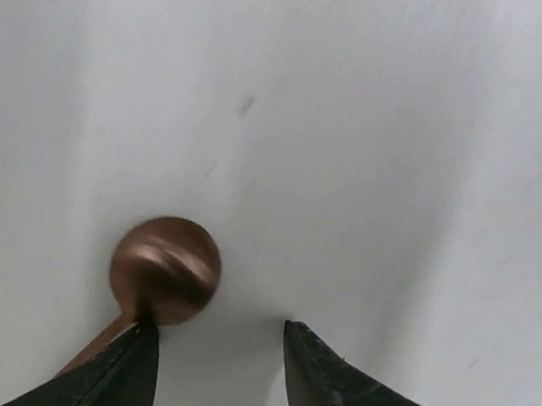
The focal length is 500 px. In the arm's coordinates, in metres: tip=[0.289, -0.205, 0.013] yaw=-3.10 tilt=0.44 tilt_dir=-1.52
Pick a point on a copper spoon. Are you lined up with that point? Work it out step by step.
Copper spoon: at (165, 263)
Going straight down, the gripper lands at: (217, 332)
Error right in the picture ≈ -0.012 m
Error up in the picture ≈ 0.026 m
Picture right, in the arm's axes = (cos(yaw), sin(yaw)) = (cos(-3.10), sin(-3.10)) = (-0.999, -0.042)
Picture up, in the arm's axes = (-sin(yaw), cos(yaw)) = (0.042, -0.999)
Move = error right · picture right + error up · picture up = -0.012 · (-0.999, -0.042) + 0.026 · (0.042, -0.999) = (0.013, -0.025) m
Target = tip + move = (0.289, -0.205) + (0.013, -0.025) = (0.302, -0.230) m
Distance to move = √(0.013² + (-0.025)²) = 0.028 m
Lined up (within 0.02 m)? 0.028 ≥ 0.02, so no
